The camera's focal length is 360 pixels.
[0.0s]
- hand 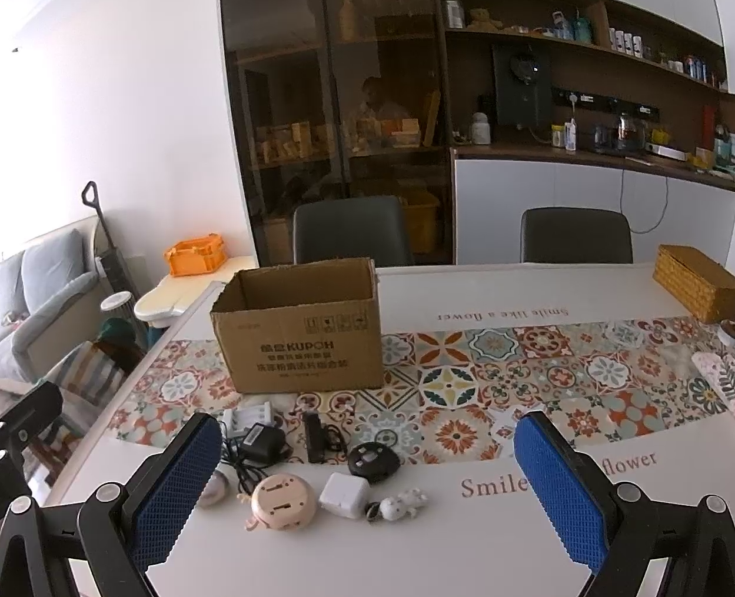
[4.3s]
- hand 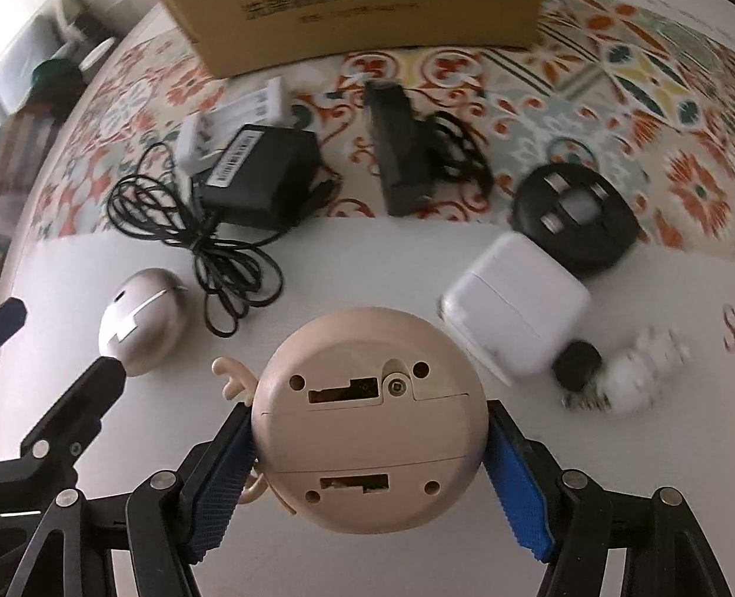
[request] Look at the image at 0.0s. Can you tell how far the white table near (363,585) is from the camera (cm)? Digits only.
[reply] 27
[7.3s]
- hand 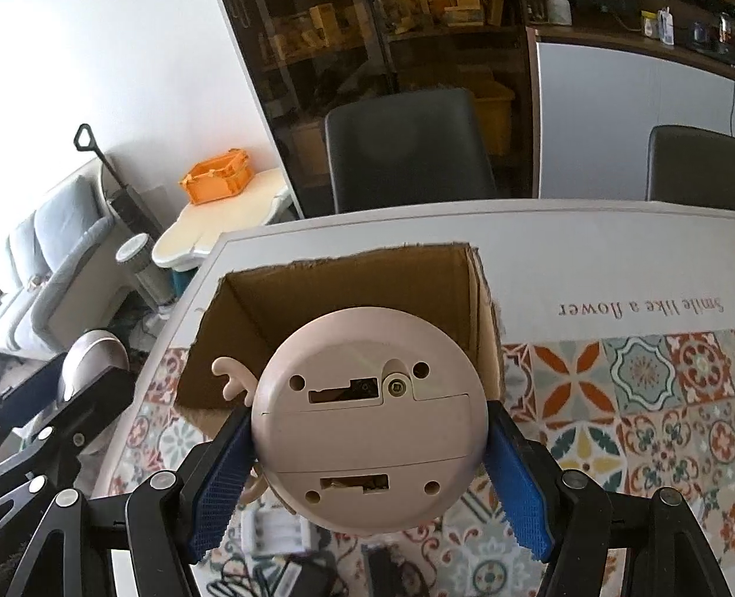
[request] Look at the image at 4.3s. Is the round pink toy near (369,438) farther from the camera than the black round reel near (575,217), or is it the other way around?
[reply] black round reel
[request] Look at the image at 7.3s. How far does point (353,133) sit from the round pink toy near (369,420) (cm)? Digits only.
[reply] 86
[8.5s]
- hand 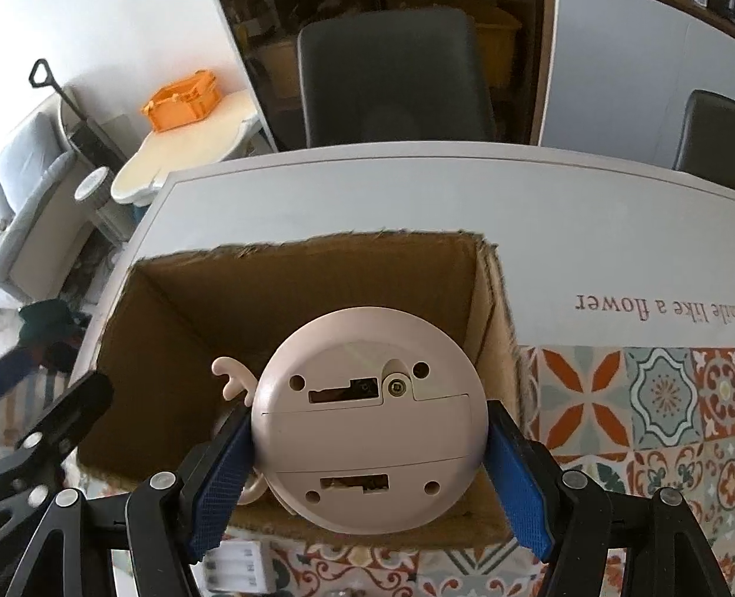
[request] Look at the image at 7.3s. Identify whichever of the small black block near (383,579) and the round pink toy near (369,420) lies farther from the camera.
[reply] small black block
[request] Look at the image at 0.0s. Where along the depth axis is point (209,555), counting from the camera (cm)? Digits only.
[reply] 30
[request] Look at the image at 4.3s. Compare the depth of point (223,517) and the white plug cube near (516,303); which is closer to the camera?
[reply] point (223,517)
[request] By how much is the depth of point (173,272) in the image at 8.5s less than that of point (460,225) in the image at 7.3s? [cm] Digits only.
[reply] 34
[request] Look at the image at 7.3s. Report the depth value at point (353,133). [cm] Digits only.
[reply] 83
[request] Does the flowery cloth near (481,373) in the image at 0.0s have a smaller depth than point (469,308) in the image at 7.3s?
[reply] No
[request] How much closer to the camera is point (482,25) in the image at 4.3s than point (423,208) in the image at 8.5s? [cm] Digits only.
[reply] 23
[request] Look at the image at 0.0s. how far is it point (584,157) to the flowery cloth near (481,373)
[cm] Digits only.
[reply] 114
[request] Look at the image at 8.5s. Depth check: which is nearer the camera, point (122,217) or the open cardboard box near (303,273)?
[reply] open cardboard box near (303,273)
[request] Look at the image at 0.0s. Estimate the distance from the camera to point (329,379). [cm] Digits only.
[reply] 52
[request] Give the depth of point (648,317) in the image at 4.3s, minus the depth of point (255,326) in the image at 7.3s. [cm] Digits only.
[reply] -24
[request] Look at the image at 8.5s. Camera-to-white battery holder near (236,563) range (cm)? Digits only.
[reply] 23
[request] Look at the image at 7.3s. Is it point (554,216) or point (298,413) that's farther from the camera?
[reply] point (554,216)
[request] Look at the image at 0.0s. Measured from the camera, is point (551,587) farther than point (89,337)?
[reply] No
